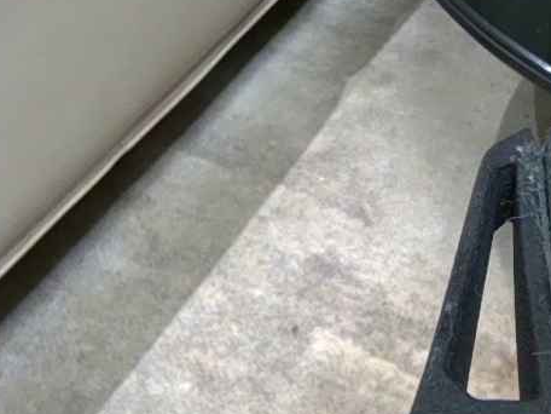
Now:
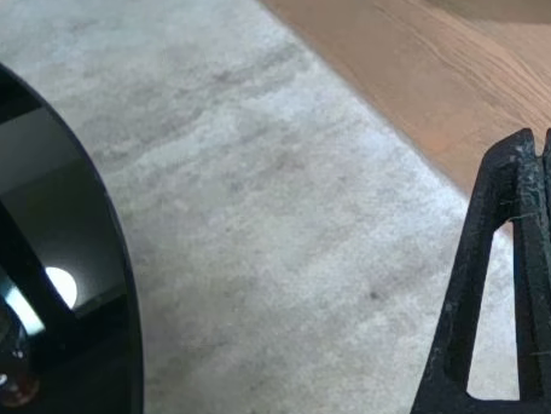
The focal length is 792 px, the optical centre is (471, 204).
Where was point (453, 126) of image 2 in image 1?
out of view
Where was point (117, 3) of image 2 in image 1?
out of view
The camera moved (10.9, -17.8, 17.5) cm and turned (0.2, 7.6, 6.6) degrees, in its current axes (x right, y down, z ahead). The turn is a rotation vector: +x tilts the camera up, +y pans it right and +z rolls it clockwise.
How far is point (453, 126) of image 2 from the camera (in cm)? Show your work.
In image 1: out of view, so can't triangulate
Depth by eye ≈ 116.7 cm
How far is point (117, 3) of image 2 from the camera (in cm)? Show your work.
In image 1: out of view, so can't triangulate
Depth by eye ≈ 136.2 cm
